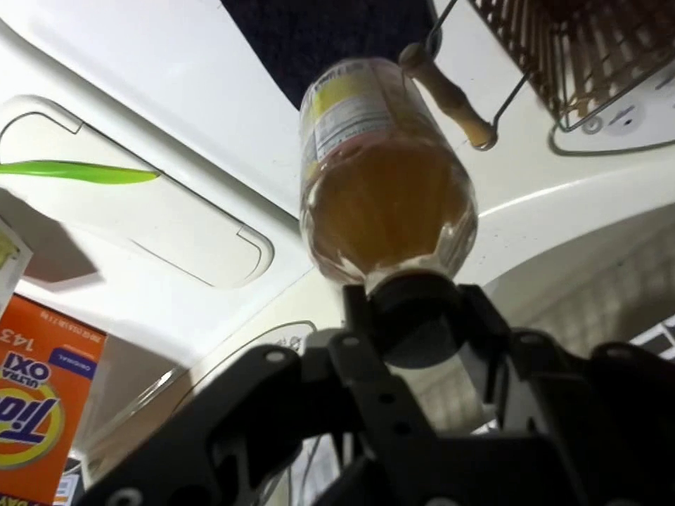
farther target (the surface at (512, 397), the Tide box at (2, 407)):
the Tide box at (2, 407)
the green utensil at (72, 171) range from camera:
545mm
the bottle at (387, 200) observed depth:
183mm
camera-to-surface at (85, 348) distance:
695mm
more distant: the surface at (516, 148) or the surface at (422, 379):
the surface at (422, 379)
viewer distance to the surface at (650, 303):
707mm
3D dist the Tide box at (2, 407) to the green utensil at (72, 171):
279mm
the surface at (65, 128) camera distance:
514mm
